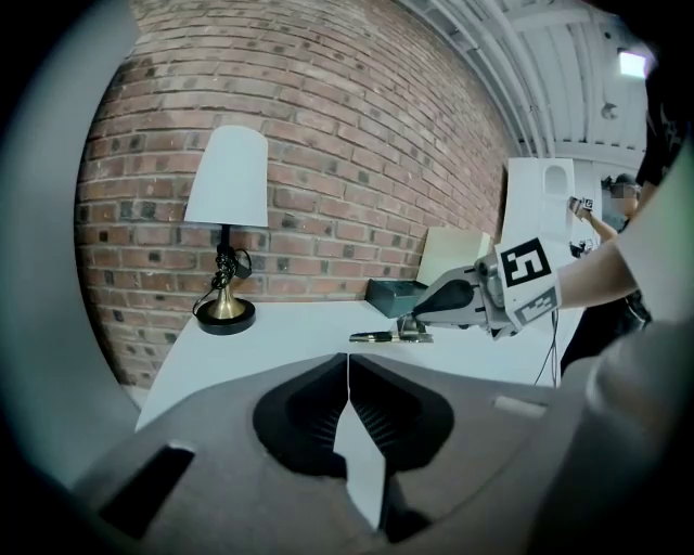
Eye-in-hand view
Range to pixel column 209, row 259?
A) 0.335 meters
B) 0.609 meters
A)
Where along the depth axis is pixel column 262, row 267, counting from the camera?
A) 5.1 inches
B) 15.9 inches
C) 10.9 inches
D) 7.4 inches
B)
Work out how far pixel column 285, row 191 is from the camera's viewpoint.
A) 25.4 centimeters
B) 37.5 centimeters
B)
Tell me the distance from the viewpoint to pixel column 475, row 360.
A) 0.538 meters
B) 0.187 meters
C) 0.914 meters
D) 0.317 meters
D)
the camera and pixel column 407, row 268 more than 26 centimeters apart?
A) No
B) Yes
B)
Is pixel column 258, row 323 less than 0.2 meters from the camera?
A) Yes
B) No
B)
